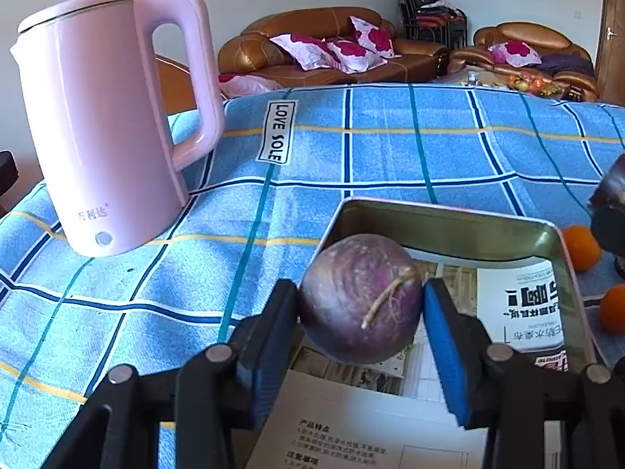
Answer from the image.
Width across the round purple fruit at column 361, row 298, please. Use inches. roughly 1.6 in
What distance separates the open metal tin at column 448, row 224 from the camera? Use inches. Somewhere near 8.9 in.
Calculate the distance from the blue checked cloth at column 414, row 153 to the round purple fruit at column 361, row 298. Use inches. It's about 10.7 in.
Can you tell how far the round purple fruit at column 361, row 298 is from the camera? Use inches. Estimated at 4.0 in.
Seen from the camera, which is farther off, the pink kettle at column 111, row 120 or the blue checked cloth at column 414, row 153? Farther: the blue checked cloth
